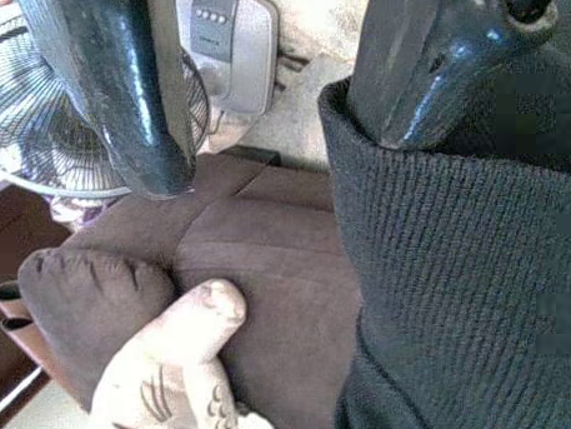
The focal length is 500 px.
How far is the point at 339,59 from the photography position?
847 mm

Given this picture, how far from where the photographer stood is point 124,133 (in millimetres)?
70

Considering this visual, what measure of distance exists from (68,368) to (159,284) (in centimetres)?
23.6

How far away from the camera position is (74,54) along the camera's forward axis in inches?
2.33

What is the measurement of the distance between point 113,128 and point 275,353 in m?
0.65

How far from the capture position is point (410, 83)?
69 mm

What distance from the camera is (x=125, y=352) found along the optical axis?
694 mm

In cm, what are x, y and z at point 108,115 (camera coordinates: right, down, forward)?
(-2.4, -1.4, 6.7)

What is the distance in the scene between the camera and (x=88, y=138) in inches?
28.38

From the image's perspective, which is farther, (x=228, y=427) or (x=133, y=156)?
(x=228, y=427)

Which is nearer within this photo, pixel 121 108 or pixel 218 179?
pixel 121 108

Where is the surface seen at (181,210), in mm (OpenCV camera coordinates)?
(-177, -7, 834)

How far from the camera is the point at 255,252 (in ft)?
2.29

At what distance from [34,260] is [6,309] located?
7.15 inches

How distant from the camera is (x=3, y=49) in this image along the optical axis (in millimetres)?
700

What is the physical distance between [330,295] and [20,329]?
0.56m

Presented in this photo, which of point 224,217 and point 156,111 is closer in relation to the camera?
point 156,111
